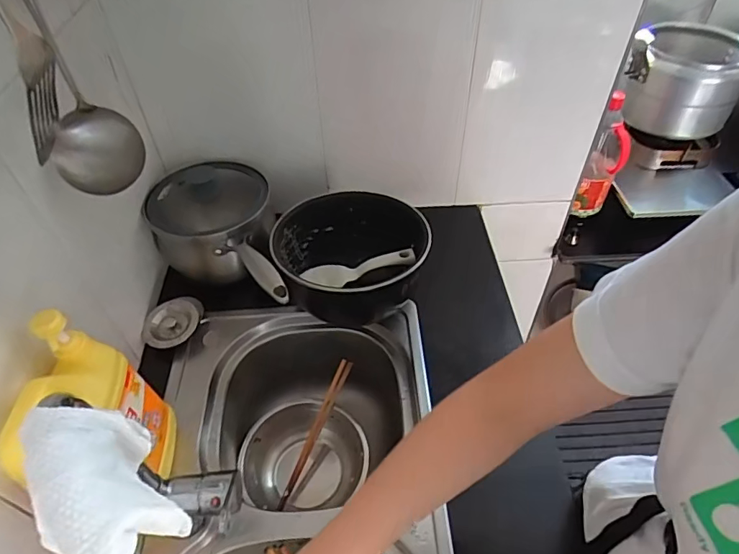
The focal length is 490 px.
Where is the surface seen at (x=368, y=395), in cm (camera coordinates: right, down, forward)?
(-0.2, 20.9, 85.9)

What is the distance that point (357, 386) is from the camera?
2.829ft

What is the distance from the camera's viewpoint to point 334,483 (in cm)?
78.2

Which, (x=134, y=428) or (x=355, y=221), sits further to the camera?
(x=355, y=221)

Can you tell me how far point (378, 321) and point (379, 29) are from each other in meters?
0.483

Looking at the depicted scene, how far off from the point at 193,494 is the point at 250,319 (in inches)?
12.03

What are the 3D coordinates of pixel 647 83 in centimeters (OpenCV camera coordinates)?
(58.3, -40.6, 99.7)

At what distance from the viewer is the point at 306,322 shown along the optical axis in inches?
31.03

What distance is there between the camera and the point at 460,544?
28.68 inches

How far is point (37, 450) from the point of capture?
281 mm

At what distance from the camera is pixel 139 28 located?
0.701 meters

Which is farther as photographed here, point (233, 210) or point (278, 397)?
point (278, 397)

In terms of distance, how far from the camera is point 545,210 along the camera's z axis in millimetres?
996

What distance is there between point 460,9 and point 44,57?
581mm

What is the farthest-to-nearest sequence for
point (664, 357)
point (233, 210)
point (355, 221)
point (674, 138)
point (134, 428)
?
1. point (674, 138)
2. point (355, 221)
3. point (233, 210)
4. point (134, 428)
5. point (664, 357)

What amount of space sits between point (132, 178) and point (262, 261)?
183 mm

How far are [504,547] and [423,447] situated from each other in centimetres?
46.7

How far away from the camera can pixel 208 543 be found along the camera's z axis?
0.588 meters

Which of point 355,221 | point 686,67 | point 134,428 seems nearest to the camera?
point 134,428

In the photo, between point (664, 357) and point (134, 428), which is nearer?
point (664, 357)

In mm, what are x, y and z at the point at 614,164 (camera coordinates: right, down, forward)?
(526, -242, 1026)

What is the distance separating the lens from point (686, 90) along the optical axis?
974mm

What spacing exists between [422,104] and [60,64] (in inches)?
32.30
